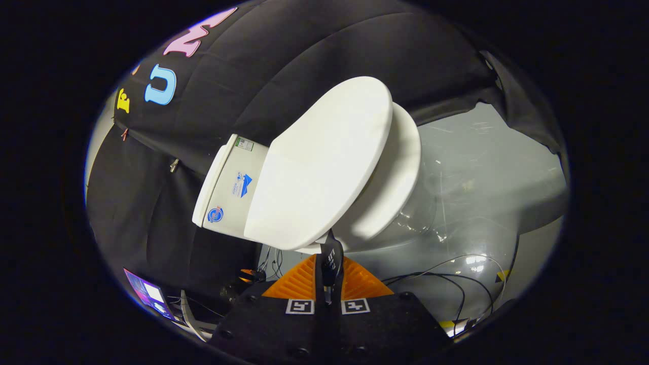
Prompt: Along the viewing direction, how far away is the white ceramic tank at (228,195)? Answer in a sentence.
Response: The white ceramic tank at (228,195) is at a depth of 16.8 inches.

Prompt: Let me know the depth of the spot at (260,121). Answer in a sentence.
Response: The distance from the camera to the spot at (260,121) is 26.2 inches.

Prompt: What depth does the camera see the spot at (265,277) at? Answer in a sentence.
Response: The spot at (265,277) is at a depth of 41.8 inches.

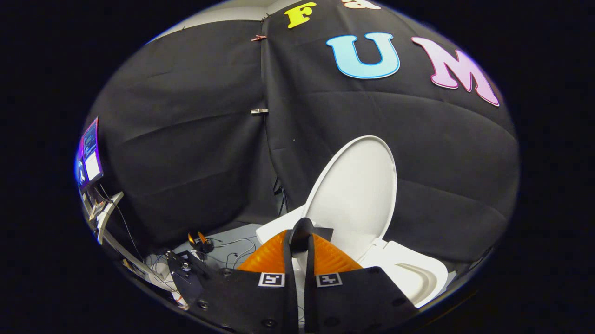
Prompt: Along the viewing direction, how far away is the spot at (416,248)? Answer in a sentence.
Response: The spot at (416,248) is at a depth of 21.4 inches.

Prompt: Let me know the depth of the black cloth wall at (185,139). Answer in a sentence.
Response: The distance from the camera to the black cloth wall at (185,139) is 24.8 inches.

Prompt: What depth does the camera see the spot at (246,228) at? Answer in a sentence.
Response: The spot at (246,228) is at a depth of 42.9 inches.

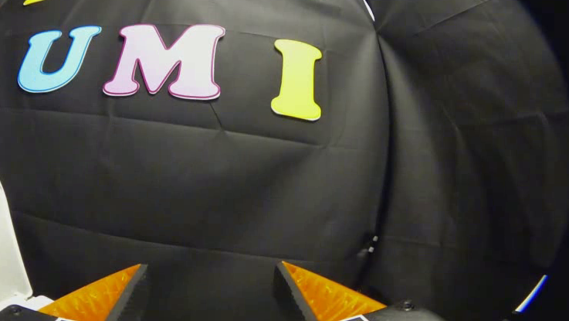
Prompt: Along the viewing direction, how far away is the spot at (277,64)? Answer in a sentence.
Response: The spot at (277,64) is at a depth of 30.7 inches.

Prompt: Let me know the depth of the spot at (370,63). Answer in a sentence.
Response: The distance from the camera to the spot at (370,63) is 35.1 inches.

Prompt: What depth does the camera see the spot at (138,56) at? Answer in a sentence.
Response: The spot at (138,56) is at a depth of 25.1 inches.

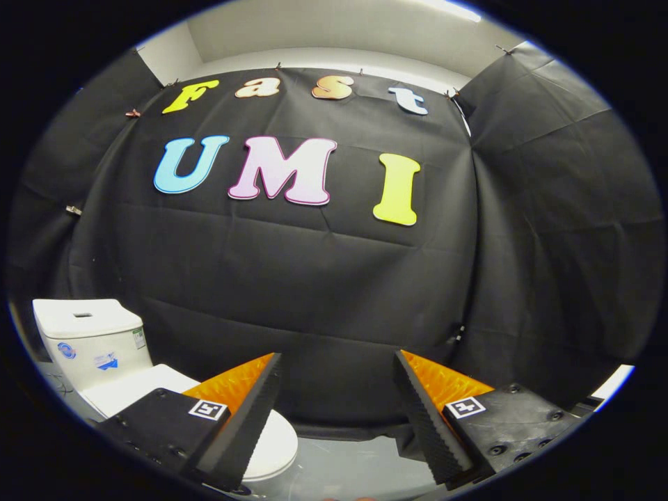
Prompt: Along the viewing direction, how far away is the spot at (444,195)? Answer in a sentence.
Response: The spot at (444,195) is at a depth of 32.3 inches.

Prompt: Let me know the depth of the spot at (163,176). Answer in a sentence.
Response: The distance from the camera to the spot at (163,176) is 28.2 inches.

Prompt: What depth does the camera see the spot at (406,280) at? Answer in a sentence.
Response: The spot at (406,280) is at a depth of 29.3 inches.

